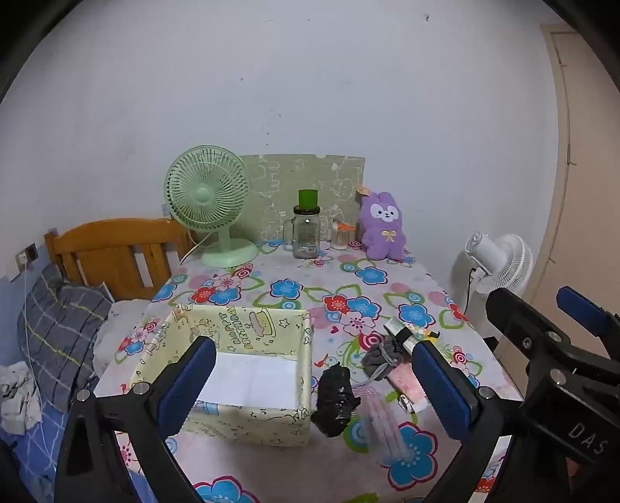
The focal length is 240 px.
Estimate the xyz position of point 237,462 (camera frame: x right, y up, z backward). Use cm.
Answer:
(-8.7, -22.3, -20.1)

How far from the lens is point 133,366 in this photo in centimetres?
30.0

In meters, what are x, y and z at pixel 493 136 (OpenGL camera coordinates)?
(0.712, 0.530, -0.622)

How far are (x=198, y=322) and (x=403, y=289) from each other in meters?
0.445

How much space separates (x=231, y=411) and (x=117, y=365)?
29.6 cm

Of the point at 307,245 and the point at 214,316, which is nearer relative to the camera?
the point at 214,316

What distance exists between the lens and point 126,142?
55.6cm

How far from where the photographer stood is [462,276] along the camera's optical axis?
36.16 inches

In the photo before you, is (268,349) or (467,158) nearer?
(268,349)

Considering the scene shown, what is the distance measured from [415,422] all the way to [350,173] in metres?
0.683

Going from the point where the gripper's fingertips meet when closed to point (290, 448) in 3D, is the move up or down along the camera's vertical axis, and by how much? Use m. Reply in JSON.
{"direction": "down", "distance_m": 0.178}

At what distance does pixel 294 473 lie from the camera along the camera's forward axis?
0.196m

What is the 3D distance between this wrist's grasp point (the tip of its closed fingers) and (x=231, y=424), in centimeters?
15.9

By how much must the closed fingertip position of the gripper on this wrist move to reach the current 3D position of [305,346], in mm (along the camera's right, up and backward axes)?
(-8, -50, -129)

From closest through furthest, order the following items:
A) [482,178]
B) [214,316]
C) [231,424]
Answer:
1. [231,424]
2. [214,316]
3. [482,178]

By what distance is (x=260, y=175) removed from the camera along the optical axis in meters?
0.687

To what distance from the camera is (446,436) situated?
0.221m

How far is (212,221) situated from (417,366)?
54.4 cm

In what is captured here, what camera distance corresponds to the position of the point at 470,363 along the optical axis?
1.084 feet

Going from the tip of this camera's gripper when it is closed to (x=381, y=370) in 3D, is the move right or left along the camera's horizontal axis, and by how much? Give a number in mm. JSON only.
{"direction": "right", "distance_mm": 98}

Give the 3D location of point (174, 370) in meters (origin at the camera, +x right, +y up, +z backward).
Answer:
(-0.053, -0.038, -0.075)

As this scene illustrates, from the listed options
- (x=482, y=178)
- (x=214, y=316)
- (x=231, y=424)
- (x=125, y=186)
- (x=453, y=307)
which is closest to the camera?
(x=231, y=424)

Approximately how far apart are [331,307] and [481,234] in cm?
61.7

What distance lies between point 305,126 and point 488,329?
1462 mm

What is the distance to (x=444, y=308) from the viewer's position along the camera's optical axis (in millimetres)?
472

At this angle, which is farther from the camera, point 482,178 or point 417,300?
point 482,178

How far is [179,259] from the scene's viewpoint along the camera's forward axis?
753 millimetres
